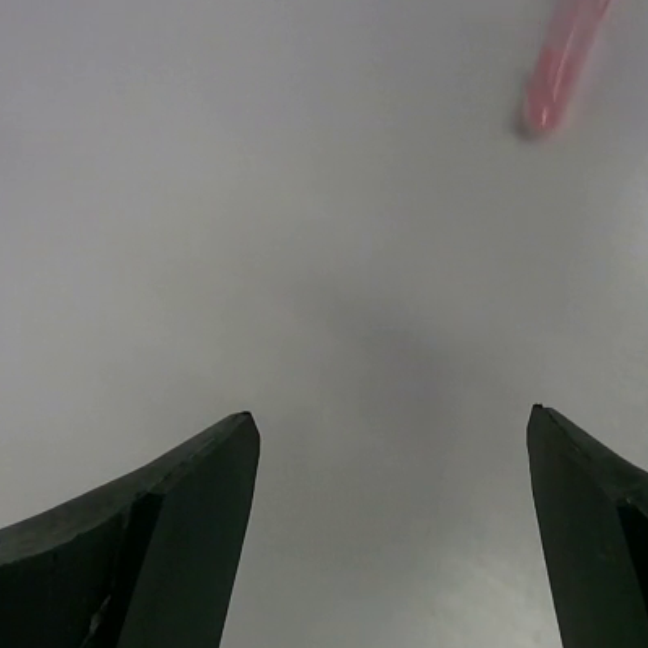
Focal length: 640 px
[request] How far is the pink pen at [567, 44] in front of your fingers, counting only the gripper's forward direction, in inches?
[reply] 5
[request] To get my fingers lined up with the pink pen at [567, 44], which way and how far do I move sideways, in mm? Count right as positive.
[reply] +54
